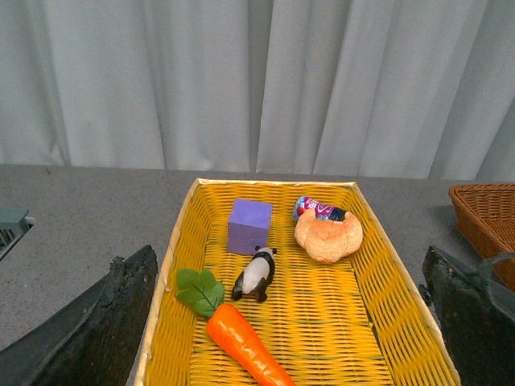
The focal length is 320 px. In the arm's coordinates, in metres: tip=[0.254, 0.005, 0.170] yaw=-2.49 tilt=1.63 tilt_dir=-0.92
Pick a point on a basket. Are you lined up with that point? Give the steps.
Basket: at (348, 322)
Where the gripper would land if lowered vertically: below the image
Error right in the image: about 0.112 m
Error up in the image: about 0.203 m
Image right, in the arm's axes = (cos(yaw), sin(yaw)) = (cos(-2.49), sin(-2.49)) = (-0.795, -0.606)
Image up, in the arm's axes = (-sin(yaw), cos(yaw)) = (0.606, -0.795)
Move = error right * image right + error up * image up = 0.112 * (-0.795, -0.606) + 0.203 * (0.606, -0.795) = (0.034, -0.229) m
Goal = tip + move = (0.254, 0.005) + (0.034, -0.229) = (0.288, -0.224) m
Distance to move = sqrt(0.034^2 + (-0.229)^2) = 0.232 m
Lined up (within 0.02 m)? 0.232 >= 0.02, so no
